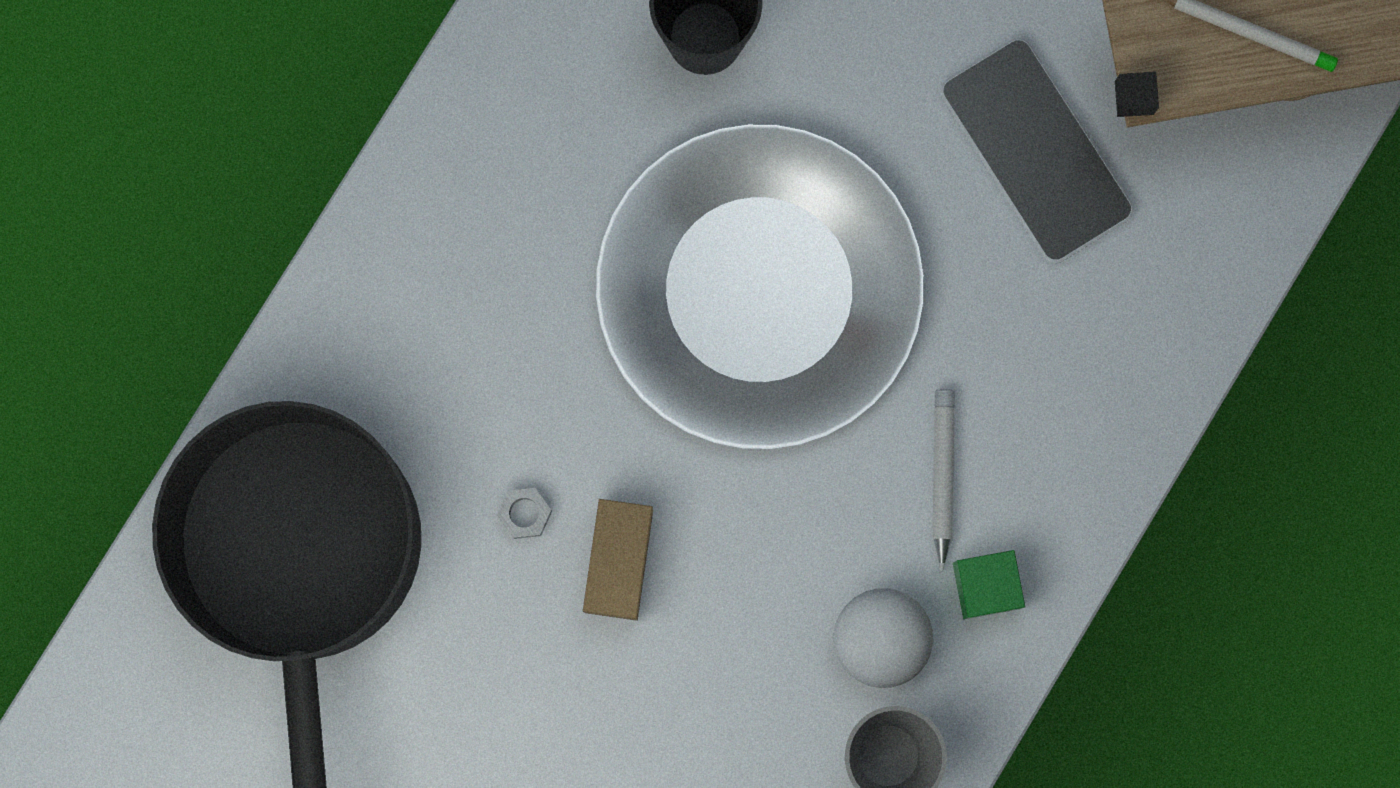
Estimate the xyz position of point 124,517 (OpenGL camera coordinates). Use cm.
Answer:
(-52.2, -11.2, -277.8)

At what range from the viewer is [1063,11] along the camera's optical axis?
2130 millimetres

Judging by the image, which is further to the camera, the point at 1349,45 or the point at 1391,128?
the point at 1391,128

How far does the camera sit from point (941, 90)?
2.117 meters

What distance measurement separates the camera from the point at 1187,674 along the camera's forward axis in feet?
9.074

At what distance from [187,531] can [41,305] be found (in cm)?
77.5

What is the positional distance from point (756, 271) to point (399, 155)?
26.0 centimetres

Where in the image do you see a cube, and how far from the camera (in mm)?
(988, 584), 2049 mm

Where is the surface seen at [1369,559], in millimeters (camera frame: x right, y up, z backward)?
(607, -150, -2777)

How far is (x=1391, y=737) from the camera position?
276.0 centimetres

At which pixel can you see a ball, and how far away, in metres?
[883, 638], 2.018 metres

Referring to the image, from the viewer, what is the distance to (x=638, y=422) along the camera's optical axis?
2.099m

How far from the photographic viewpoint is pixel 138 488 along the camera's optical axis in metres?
2.781

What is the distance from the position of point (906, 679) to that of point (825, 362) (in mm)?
226

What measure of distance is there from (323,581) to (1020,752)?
0.889 m

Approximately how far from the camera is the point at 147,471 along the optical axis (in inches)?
109.54

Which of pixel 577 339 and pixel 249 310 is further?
pixel 249 310

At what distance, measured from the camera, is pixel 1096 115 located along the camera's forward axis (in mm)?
2122
